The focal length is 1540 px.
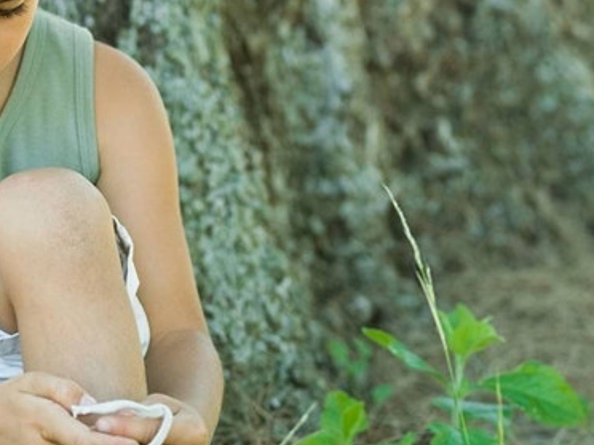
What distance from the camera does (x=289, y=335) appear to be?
2.95 metres

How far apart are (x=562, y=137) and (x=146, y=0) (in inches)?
61.7

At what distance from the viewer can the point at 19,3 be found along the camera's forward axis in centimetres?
206

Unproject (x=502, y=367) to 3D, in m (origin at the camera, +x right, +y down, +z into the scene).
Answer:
(0.44, 0.31, 3.39)

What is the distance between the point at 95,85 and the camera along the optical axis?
2.35 metres

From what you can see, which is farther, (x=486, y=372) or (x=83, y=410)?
(x=486, y=372)

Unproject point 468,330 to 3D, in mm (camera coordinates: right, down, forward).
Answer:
(278, 176, 2536)

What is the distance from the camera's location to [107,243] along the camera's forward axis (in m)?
2.04

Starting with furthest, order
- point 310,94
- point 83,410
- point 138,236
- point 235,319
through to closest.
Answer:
1. point 310,94
2. point 235,319
3. point 138,236
4. point 83,410

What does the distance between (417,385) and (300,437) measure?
55 centimetres

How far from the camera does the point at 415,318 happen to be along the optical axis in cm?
354

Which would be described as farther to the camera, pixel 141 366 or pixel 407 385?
pixel 407 385

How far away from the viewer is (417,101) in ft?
12.6

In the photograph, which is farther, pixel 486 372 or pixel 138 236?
pixel 486 372

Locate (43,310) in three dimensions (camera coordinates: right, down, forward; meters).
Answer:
(-0.33, 0.11, 1.98)

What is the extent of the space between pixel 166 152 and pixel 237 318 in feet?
1.97

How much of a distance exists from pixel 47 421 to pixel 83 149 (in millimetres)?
554

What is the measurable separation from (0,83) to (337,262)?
134cm

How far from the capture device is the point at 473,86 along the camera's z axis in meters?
3.95

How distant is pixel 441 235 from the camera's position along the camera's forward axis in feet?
12.5

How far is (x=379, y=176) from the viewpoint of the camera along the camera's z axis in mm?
3545

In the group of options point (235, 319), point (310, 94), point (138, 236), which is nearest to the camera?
point (138, 236)

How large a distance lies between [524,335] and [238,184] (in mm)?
960
